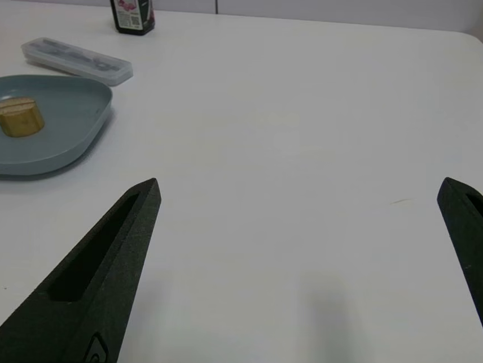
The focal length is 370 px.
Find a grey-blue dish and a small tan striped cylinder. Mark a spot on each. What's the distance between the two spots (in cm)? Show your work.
Grey-blue dish: pixel (66, 107), depth: about 33.9 cm
Small tan striped cylinder: pixel (18, 116), depth: about 29.7 cm
Offset across the image: about 2.5 cm
Depth offset = 33.9 - 29.7 = 4.2 cm
Straight-line distance = sqrt(offset across the image^2 + depth offset^2) = sqrt(2.5^2 + 4.2^2) = 4.9 cm
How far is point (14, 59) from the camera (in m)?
0.424
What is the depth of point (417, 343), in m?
0.196
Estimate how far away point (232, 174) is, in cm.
29.0
